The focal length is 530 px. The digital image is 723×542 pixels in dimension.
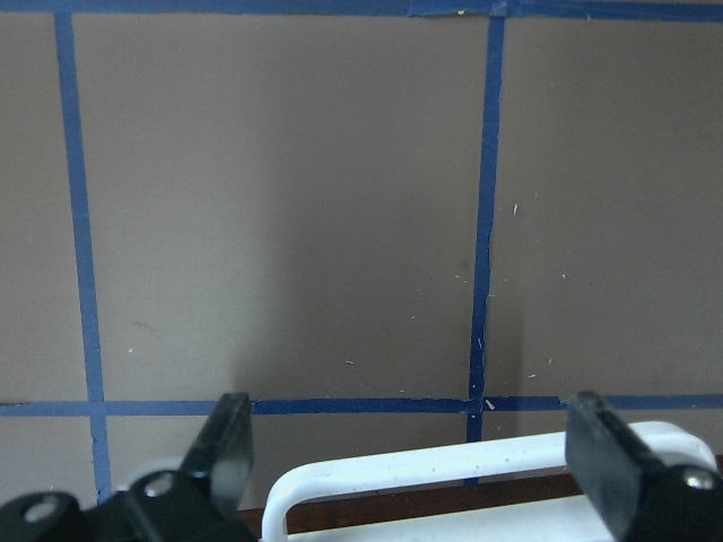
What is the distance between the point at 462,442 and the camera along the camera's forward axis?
0.345 m

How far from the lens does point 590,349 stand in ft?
1.102

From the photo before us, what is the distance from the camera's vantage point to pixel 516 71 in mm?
305

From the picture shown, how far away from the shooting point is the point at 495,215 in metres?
0.319

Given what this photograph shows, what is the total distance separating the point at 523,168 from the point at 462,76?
0.213 feet

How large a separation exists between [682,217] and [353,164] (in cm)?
20.4

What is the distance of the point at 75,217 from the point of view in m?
0.312

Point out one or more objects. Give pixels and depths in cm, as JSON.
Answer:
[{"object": "white handle", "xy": [475, 472], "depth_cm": 18.6}]

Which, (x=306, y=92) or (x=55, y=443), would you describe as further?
(x=55, y=443)

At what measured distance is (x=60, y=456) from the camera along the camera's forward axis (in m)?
0.338

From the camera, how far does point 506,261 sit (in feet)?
1.064

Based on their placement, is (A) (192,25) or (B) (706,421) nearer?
(A) (192,25)

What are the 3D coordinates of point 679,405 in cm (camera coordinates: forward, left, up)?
(34.5, -20.2, -8.9)

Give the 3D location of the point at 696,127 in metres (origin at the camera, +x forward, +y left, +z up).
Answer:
(0.314, -0.194, 0.085)

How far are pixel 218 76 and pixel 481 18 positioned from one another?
6.03 inches

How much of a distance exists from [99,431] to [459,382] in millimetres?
231

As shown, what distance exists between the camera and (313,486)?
18.3 centimetres
